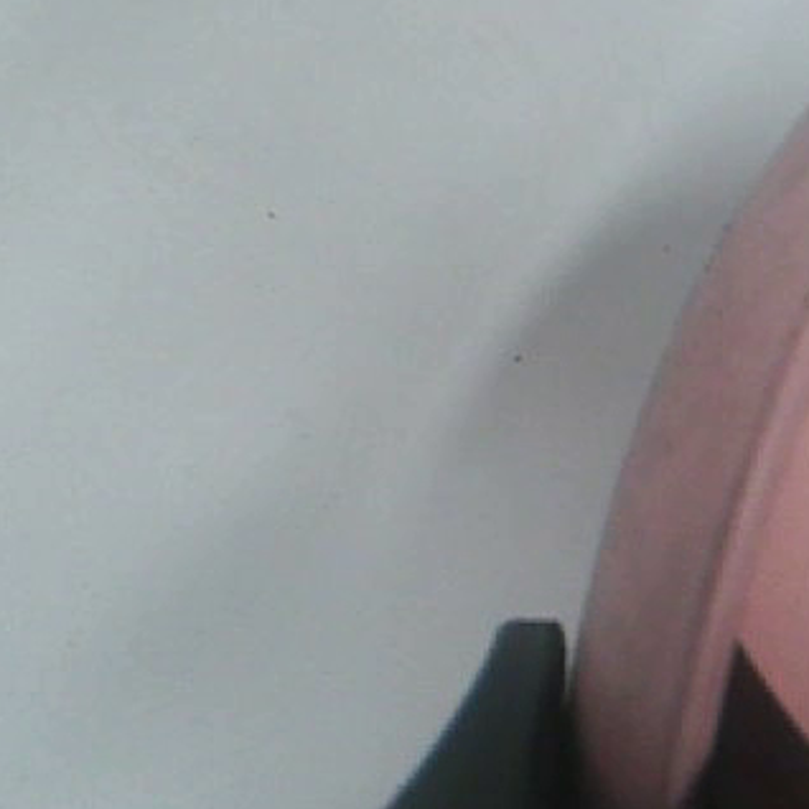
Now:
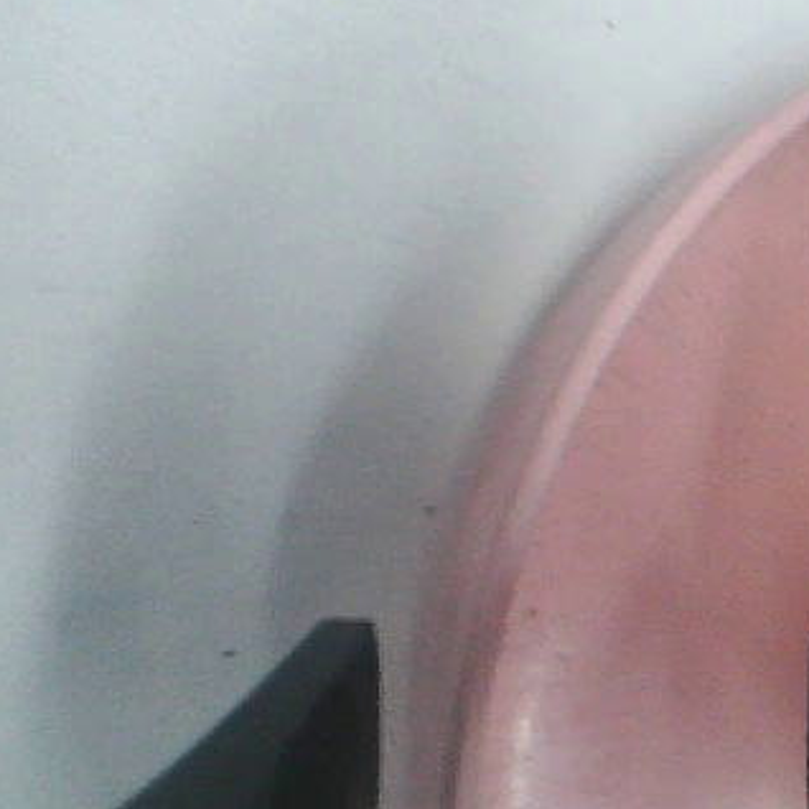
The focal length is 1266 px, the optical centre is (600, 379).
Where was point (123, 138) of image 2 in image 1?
out of view
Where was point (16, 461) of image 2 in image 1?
[203, 50]
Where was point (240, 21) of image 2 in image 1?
out of view
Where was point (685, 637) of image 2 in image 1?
[545, 384]
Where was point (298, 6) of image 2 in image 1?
out of view
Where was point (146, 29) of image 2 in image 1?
out of view
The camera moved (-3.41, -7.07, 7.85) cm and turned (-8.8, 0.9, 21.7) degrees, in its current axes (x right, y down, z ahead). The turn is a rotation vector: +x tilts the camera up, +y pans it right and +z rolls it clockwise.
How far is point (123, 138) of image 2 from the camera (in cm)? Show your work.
Same point in image 1: out of view, so can't triangulate
Depth ≈ 14.7 cm
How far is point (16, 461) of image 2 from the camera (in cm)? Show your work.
Same point in image 1: (203, 50)
Lens distortion: small
Without the rotation = (203, 50) rotated by (8.8, -0.9, -21.7) degrees = (28, 22)
Parallax in y = 22 - 461 = -439 px
Pixels from centre = 22 - 379 = -357 px
Depth = (focal length * move down - pixels from centre * move ahead) / parallax = (1266 * (-7.07) - (-357) * 7.85) / (-439) = (-8950.62 - (-2802.45)) / (-439) = -6148.17 / (-439) = 14.0 cm
